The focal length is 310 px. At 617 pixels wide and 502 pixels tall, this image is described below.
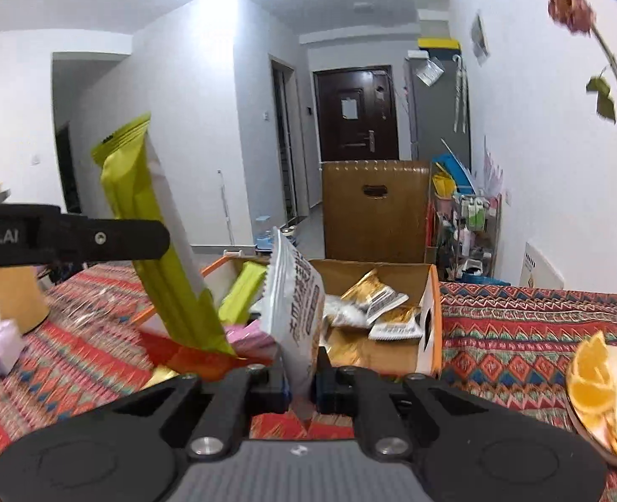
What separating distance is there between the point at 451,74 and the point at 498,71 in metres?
1.089

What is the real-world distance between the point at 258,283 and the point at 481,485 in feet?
1.376

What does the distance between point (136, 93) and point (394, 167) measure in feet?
10.147

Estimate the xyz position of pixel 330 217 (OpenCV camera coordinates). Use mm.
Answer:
(79, -118, 1109)

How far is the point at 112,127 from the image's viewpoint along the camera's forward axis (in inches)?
117.82

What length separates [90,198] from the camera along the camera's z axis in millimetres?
3514

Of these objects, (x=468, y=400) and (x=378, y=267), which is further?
(x=378, y=267)

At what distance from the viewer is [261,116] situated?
295.2cm

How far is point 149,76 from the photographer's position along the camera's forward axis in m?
2.610

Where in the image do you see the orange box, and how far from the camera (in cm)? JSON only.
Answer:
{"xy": [434, 313], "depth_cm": 29.6}

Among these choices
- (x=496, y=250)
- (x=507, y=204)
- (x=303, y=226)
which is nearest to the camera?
(x=507, y=204)

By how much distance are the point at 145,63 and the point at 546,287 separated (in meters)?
3.748

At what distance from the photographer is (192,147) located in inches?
108.42

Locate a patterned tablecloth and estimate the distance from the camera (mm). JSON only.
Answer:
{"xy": [524, 334], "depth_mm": 334}

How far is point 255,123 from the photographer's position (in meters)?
2.840

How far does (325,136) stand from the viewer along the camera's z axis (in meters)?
4.484

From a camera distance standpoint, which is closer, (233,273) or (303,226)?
(233,273)

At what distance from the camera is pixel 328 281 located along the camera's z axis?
1.496ft

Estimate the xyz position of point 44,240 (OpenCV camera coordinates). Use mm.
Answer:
(-138, -9, 121)

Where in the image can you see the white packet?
(300, 309)
